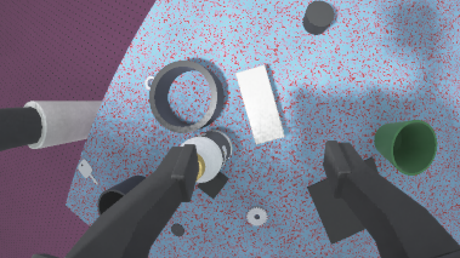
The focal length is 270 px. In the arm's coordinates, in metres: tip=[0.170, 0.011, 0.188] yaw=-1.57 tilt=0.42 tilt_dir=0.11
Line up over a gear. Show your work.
Gear: at (259, 212)
Where the gripper would land: (268, 120)
Gap right in the image ≈ -0.015 m
Gap up in the image ≈ -0.132 m
Image right, in the arm's axes = (cos(yaw), sin(yaw)) = (cos(-1.57), sin(-1.57)) = (0.001, -1.000)
Image up, in the arm's axes = (-sin(yaw), cos(yaw)) = (1.000, 0.001)
Move = gap right × image right + gap up × image up = -0.015 × (0.001, -1.000) + (-0.132) × (1.000, 0.001) = (-0.132, 0.015) m
Goal = tip + move = (0.170, 0.011) + (-0.132, 0.015) = (0.038, 0.026) m
Distance to move = √((-0.132)² + 0.015²) = 0.133 m
Lined up already (within 0.02 m)? 0.133 ≥ 0.02, so no
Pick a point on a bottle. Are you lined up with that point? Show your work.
Bottle: at (210, 153)
Where the gripper would land: (268, 120)
Gap right in the image ≈ -0.060 m
Gap up in the image ≈ -0.028 m
Image right, in the arm's axes = (cos(yaw), sin(yaw)) = (cos(-1.57), sin(-1.57)) = (0.001, -1.000)
Image up, in the arm's axes = (-sin(yaw), cos(yaw)) = (1.000, 0.001)
Move = gap right × image right + gap up × image up = -0.060 × (0.001, -1.000) + (-0.028) × (1.000, 0.001) = (-0.028, 0.060) m
Goal = tip + move = (0.170, 0.011) + (-0.028, 0.060) = (0.142, 0.071) m
Distance to move = √((-0.028)² + 0.060²) = 0.066 m
Lined up (within 0.02 m)? 0.066 ≥ 0.02, so no
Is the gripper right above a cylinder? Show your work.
Cylinder: at (317, 17)
Where the gripper would land: (268, 120)
Gap right in the image ≈ 0.065 m
Gap up in the image ≈ 0.130 m
Image right, in the arm's axes = (cos(yaw), sin(yaw)) = (cos(-1.57), sin(-1.57)) = (0.001, -1.000)
Image up, in the arm's axes = (-sin(yaw), cos(yaw)) = (1.000, 0.001)
Move = gap right × image right + gap up × image up = 0.065 × (0.001, -1.000) + 0.130 × (1.000, 0.001) = (0.130, -0.065) m
Goal = tip + move = (0.170, 0.011) + (0.130, -0.065) = (0.300, -0.054) m
Distance to move = √(0.130² + (-0.065)²) = 0.145 m
Lined up (within 0.02 m)? 0.145 ≥ 0.02, so no
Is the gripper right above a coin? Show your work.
Coin: at (177, 229)
Where the gripper would land: (268, 120)
Gap right in the image ≈ -0.144 m
Gap up in the image ≈ -0.170 m
Image right, in the arm's axes = (cos(yaw), sin(yaw)) = (cos(-1.57), sin(-1.57)) = (0.001, -1.000)
Image up, in the arm's axes = (-sin(yaw), cos(yaw)) = (1.000, 0.001)
Move = gap right × image right + gap up × image up = -0.144 × (0.001, -1.000) + (-0.170) × (1.000, 0.001) = (-0.170, 0.144) m
Goal = tip + move = (0.170, 0.011) + (-0.170, 0.144) = (0.000, 0.155) m
Distance to move = √((-0.170)² + 0.144²) = 0.223 m
Lined up (within 0.02 m)? 0.223 ≥ 0.02, so no
